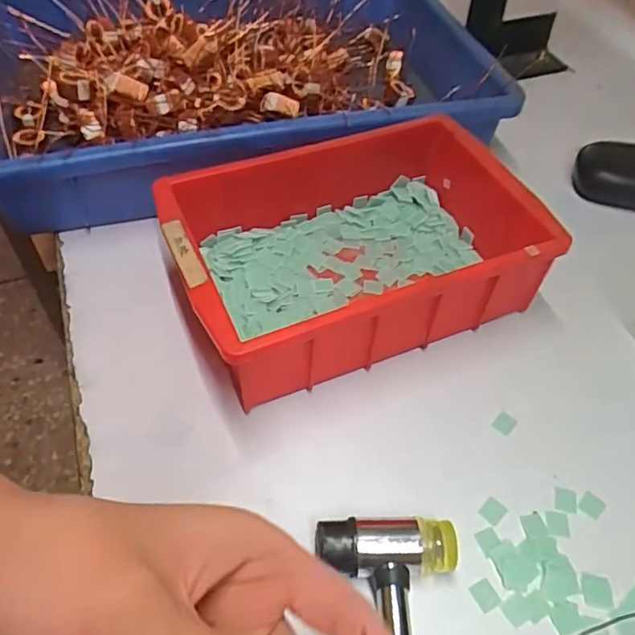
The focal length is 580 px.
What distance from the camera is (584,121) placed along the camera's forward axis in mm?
538

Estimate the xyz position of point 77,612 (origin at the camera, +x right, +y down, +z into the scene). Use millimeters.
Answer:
(-57, 69, 136)

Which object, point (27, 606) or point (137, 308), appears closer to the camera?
point (27, 606)

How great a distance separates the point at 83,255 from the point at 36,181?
0.057 meters

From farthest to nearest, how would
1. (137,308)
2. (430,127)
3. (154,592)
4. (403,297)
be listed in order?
(430,127), (137,308), (403,297), (154,592)

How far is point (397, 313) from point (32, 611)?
0.196m

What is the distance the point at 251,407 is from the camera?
303 millimetres

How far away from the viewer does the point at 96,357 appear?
322 millimetres

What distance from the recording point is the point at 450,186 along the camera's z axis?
381 millimetres

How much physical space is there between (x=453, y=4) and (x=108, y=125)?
1.729ft

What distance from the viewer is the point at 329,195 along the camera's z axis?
14.97 inches

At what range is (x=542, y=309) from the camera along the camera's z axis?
35.6 cm

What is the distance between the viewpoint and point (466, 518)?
10.76 inches

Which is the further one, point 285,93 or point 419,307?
point 285,93

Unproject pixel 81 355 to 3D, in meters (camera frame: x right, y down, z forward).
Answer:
(-0.132, 0.021, 0.322)

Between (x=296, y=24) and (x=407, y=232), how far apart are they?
20.4 cm

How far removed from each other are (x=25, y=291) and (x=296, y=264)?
1079 millimetres

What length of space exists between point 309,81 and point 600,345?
0.265 metres

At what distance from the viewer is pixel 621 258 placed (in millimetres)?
411

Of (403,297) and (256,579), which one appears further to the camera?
(403,297)

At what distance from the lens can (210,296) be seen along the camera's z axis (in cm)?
27.3

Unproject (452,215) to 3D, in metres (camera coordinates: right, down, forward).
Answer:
(0.091, -0.069, 0.389)

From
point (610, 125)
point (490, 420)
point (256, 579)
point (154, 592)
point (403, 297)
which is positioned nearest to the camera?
point (154, 592)
